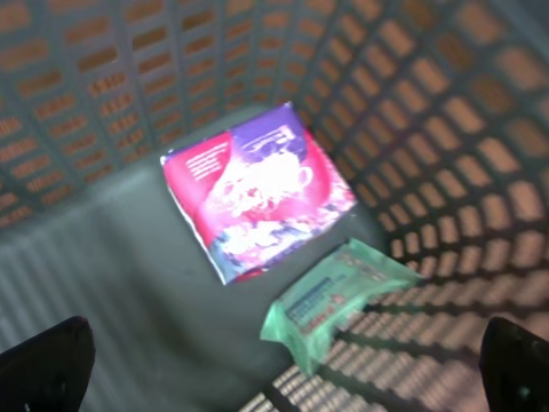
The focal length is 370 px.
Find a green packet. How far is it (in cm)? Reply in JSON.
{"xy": [356, 274], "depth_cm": 30.0}
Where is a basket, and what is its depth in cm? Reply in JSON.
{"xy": [31, 175], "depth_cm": 26.0}
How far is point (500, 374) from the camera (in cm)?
7.8
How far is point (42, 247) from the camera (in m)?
0.323
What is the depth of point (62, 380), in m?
0.084
